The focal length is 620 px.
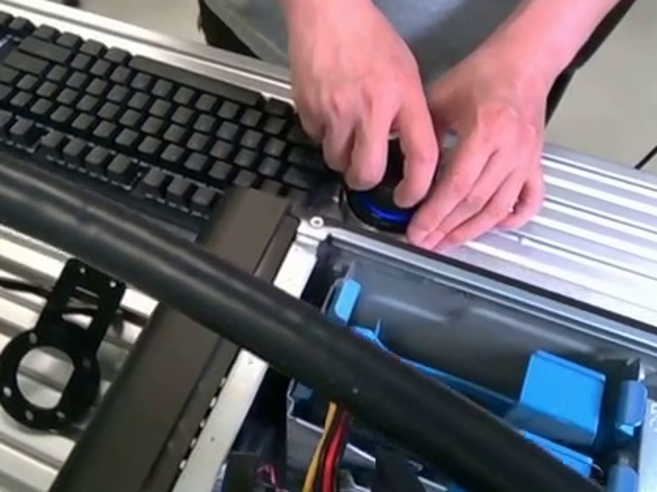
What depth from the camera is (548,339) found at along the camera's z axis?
242mm

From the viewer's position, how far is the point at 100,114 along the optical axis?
1.485ft

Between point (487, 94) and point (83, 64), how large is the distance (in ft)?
1.037

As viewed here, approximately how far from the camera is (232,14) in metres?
0.600

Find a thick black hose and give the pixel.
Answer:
[243,310]

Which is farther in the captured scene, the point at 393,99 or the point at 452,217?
the point at 452,217

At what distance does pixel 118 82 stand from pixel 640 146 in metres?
1.597

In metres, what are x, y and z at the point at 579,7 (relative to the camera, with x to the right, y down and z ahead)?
(0.164, -0.157, 0.416)

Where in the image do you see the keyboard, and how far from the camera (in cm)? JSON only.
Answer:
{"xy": [72, 99], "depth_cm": 46.2}

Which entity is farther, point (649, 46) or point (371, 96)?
point (649, 46)

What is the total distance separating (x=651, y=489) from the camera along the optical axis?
208 millimetres

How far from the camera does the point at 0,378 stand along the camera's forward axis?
1.162ft

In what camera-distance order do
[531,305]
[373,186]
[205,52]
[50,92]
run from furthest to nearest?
1. [205,52]
2. [50,92]
3. [373,186]
4. [531,305]

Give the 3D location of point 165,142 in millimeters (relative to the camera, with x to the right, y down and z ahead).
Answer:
(-121, -76, 447)

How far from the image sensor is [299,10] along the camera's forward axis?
39.1 cm

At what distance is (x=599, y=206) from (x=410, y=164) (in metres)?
0.178

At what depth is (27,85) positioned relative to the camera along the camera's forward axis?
0.467 metres

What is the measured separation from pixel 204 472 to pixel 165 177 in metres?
0.276

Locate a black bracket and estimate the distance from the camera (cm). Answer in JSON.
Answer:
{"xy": [57, 360], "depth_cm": 38.2}

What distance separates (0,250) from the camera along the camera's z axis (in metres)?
0.425

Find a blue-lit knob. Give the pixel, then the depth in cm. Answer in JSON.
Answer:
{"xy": [382, 205], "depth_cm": 43.1}
